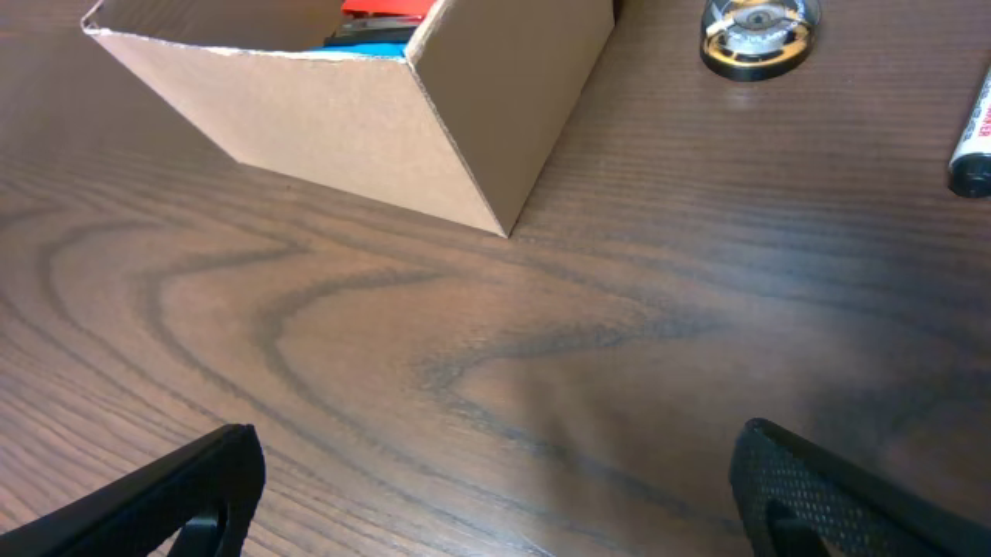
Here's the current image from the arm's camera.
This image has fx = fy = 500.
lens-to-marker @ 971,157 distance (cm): 16.5
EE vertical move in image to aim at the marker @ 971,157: up
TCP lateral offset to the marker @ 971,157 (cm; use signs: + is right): 15.9
